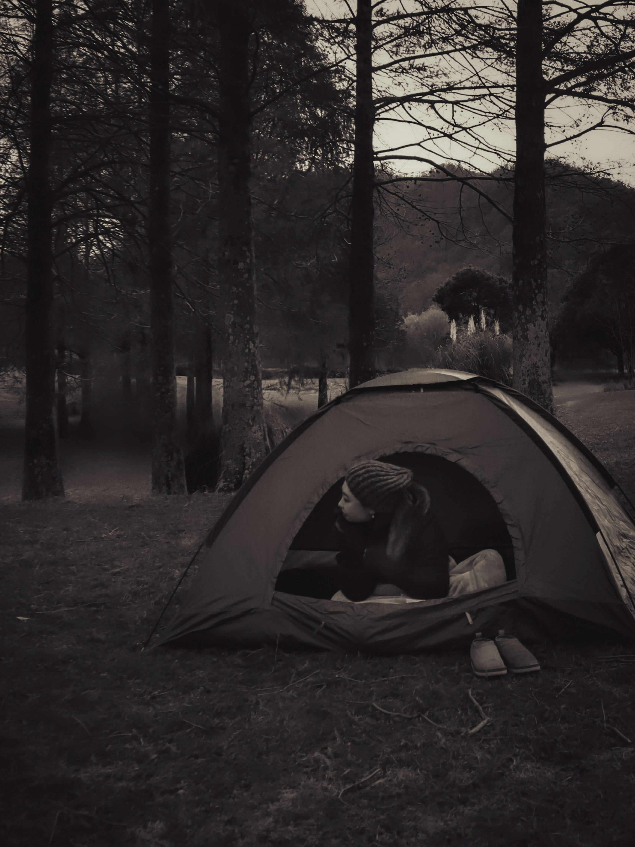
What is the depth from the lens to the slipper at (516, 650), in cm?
347.3
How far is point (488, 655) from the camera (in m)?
3.46
